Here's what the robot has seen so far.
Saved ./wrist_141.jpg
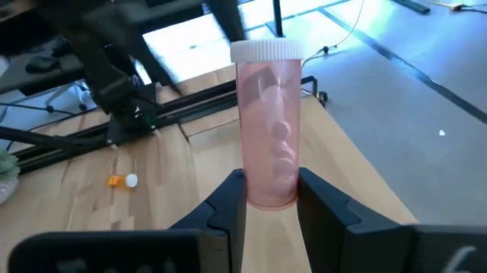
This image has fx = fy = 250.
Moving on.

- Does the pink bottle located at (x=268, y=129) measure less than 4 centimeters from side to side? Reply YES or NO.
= YES
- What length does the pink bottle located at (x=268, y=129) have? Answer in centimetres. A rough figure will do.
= 6
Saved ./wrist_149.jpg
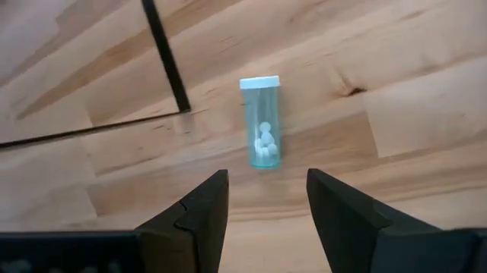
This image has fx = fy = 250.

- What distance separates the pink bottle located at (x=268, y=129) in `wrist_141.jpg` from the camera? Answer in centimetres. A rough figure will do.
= 9
